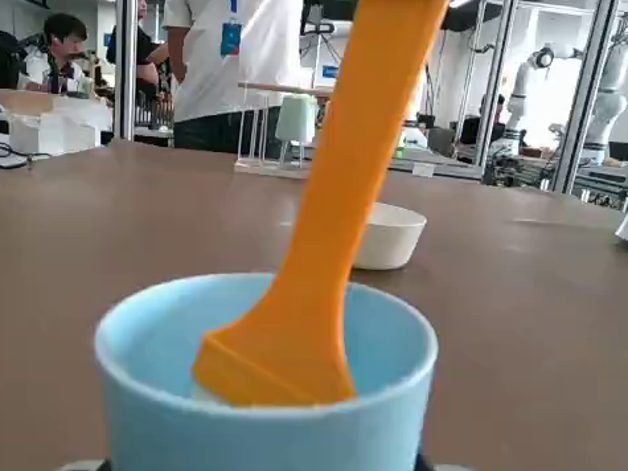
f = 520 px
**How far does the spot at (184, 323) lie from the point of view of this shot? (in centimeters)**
12.5

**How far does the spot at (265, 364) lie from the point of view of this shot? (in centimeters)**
11.1

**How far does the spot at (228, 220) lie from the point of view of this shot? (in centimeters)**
59.8

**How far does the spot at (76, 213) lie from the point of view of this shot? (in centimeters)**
54.8

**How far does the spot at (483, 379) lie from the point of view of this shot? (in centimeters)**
29.0

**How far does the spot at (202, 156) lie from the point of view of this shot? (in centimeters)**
123.1

